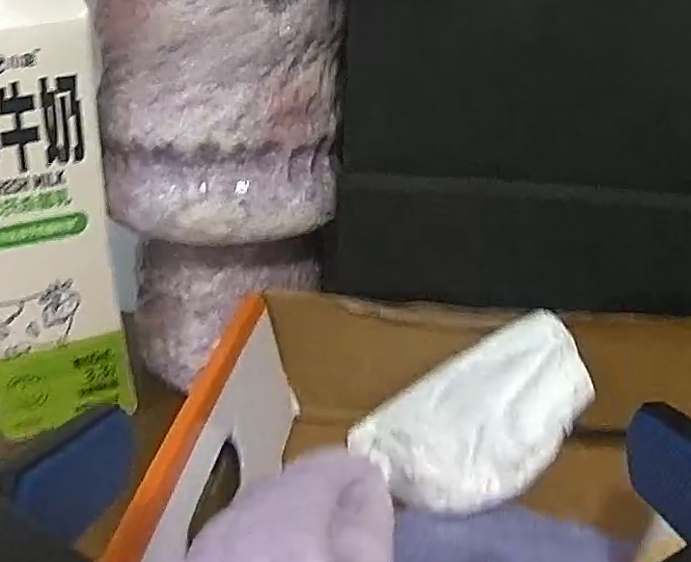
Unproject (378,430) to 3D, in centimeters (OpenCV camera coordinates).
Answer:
(1.4, 6.7, 34.1)

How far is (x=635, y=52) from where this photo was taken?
12.14 inches

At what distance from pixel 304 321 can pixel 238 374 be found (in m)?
0.058

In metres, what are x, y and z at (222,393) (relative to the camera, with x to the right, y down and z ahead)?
(-0.047, 0.043, 0.294)

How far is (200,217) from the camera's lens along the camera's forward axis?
0.340m

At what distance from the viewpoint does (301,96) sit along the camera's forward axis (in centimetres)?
33.6

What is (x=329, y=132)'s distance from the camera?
35.3cm

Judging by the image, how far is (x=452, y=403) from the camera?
0.329 metres

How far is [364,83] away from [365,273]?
0.087 m

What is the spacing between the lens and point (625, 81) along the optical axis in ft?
1.031

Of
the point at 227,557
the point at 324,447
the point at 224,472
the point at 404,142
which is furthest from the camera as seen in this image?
the point at 324,447

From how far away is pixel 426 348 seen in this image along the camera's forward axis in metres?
0.359

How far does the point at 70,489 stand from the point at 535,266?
0.269m

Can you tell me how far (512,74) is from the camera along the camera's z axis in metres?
0.321

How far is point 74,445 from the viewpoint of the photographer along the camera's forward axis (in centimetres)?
12.1

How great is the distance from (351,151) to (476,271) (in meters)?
0.079

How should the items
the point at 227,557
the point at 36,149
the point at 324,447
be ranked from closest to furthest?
1. the point at 227,557
2. the point at 36,149
3. the point at 324,447

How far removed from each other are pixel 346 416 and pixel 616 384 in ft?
0.435

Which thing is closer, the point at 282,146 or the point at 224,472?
the point at 224,472

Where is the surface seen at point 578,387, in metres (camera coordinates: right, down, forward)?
(0.096, 0.045, 0.310)

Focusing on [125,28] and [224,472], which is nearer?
[224,472]

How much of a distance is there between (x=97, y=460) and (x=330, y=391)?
9.97 inches

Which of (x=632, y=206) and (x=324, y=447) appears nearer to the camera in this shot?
(x=632, y=206)
